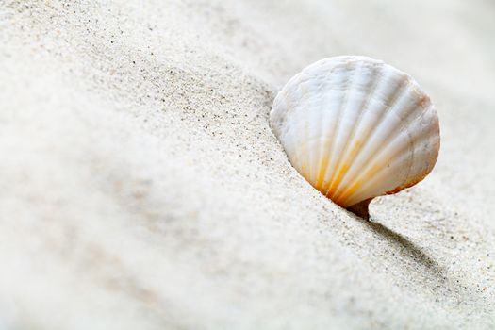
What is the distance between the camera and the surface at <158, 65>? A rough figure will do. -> around 20 cm
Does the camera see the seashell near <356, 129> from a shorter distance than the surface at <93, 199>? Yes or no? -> no
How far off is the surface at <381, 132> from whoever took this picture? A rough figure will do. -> around 19 cm
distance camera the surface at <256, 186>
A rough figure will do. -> around 17 cm
